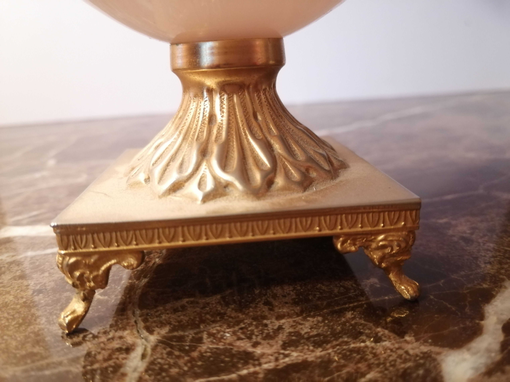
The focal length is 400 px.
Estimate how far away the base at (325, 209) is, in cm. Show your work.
Edge pixels: (56, 239), (421, 204)
Real size: about 14.8 cm
Apparent size = sqrt((421 - 56)^2 + (239 - 204)^2) = 367 px
Distance = focal length * real size / apparent size = 400 * 14.8 / 367 = 16.1 cm
